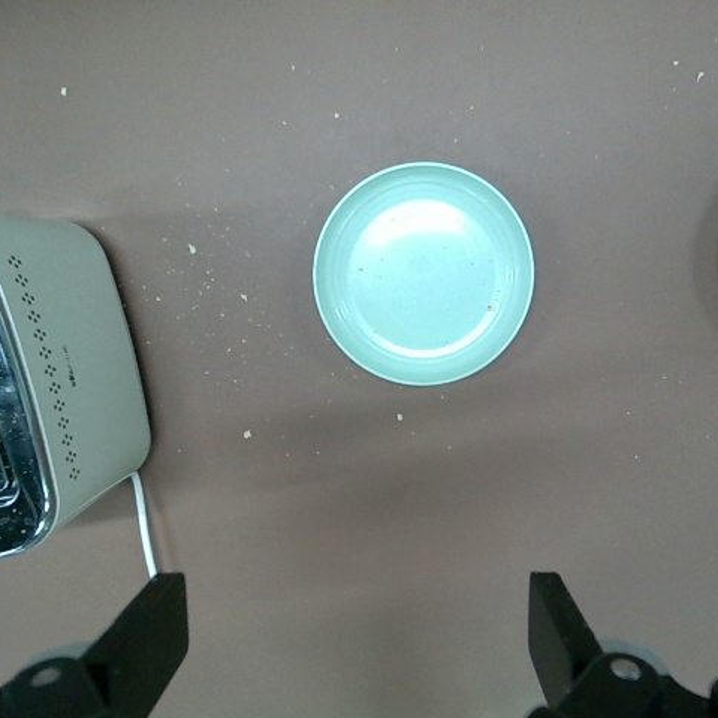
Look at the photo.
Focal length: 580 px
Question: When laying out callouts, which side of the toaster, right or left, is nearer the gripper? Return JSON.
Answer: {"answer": "right"}

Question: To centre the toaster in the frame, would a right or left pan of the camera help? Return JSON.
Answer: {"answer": "left"}

